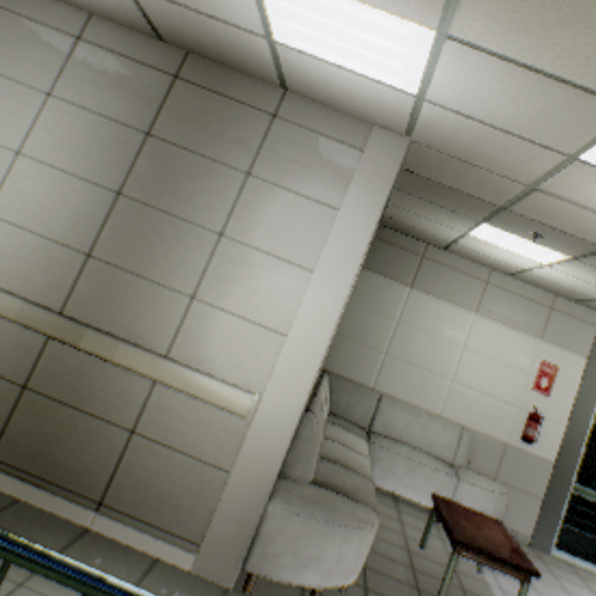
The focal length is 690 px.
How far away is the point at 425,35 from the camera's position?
10.3ft

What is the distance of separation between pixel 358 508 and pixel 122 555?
171 cm

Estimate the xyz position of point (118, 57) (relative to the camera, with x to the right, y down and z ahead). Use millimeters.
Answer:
(-1362, -1870, 5237)

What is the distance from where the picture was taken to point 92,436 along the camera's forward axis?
17.0 feet

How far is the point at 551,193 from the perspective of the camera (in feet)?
16.2

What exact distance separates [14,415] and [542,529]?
7.36 metres

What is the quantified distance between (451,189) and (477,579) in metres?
3.97

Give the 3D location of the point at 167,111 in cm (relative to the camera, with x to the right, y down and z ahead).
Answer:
(-97, -144, 520)

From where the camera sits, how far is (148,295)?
518 centimetres

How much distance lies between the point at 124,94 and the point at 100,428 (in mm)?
2393

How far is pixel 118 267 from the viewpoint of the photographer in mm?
5200

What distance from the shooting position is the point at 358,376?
1007 centimetres

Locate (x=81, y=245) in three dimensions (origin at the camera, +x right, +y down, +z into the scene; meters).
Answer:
(-1.53, -0.43, 5.22)

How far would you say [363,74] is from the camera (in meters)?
4.10

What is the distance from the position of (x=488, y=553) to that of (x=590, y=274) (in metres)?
3.03

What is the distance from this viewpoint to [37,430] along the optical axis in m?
5.22

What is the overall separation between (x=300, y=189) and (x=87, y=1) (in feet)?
6.77

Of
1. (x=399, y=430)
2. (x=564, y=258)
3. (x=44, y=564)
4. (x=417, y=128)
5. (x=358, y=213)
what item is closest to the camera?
(x=44, y=564)

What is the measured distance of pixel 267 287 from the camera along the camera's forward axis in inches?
201

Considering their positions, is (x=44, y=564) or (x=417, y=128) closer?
(x=44, y=564)

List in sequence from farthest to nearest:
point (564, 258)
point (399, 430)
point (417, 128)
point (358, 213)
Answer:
point (399, 430), point (564, 258), point (358, 213), point (417, 128)

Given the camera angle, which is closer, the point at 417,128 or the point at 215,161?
the point at 417,128

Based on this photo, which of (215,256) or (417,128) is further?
(215,256)
